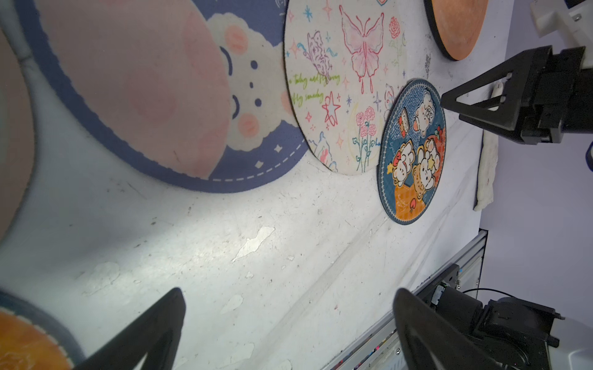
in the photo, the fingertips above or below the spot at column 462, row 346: above
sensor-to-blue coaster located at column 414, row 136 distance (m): 0.274
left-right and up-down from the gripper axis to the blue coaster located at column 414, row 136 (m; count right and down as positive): [0.161, -0.015]
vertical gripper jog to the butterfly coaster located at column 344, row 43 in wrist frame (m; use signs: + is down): -0.108
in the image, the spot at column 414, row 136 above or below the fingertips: above
